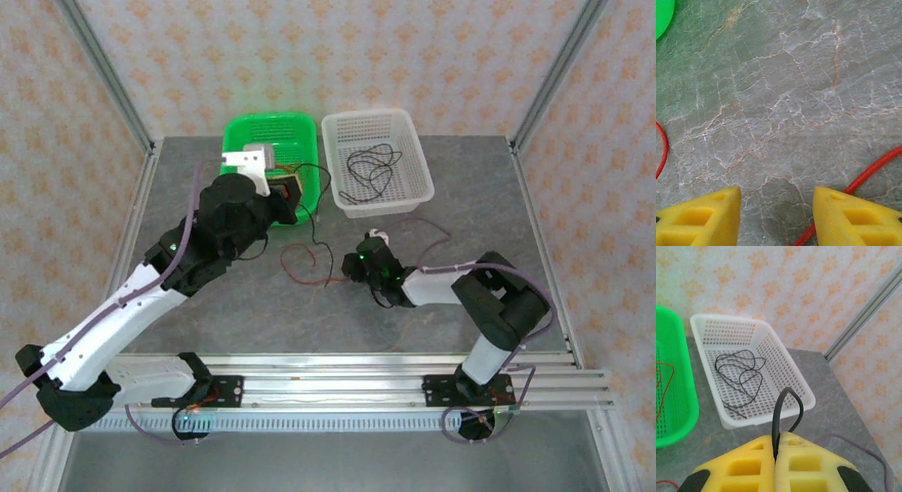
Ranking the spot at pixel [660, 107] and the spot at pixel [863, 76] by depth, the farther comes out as the spot at pixel [660, 107].
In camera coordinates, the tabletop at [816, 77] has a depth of 112 millimetres.
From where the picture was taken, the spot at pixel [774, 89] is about 122 millimetres away.
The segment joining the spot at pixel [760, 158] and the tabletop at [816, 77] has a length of 57 millimetres.
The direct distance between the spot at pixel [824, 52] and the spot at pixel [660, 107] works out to 144 millimetres.
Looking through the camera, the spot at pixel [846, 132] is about 99 millimetres away.
